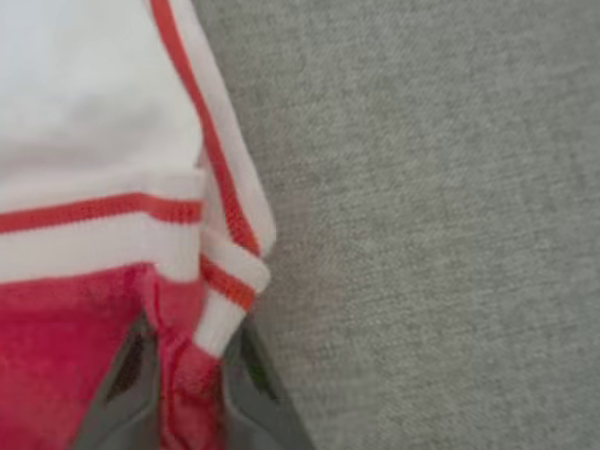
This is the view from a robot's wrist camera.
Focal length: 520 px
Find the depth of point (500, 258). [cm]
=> Measured from the camera, point (500, 258) is 10.7 cm away.
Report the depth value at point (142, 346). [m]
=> Point (142, 346) lies at roughly 0.083 m from the camera.
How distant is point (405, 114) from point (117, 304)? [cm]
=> distance from point (117, 304) to point (405, 114) is roughly 6.8 cm
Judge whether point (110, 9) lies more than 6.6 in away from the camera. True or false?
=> False.
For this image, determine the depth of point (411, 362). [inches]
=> The camera is separated from point (411, 362) by 3.9 in.
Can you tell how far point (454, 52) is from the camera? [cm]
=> Point (454, 52) has a depth from the camera of 11.7 cm.
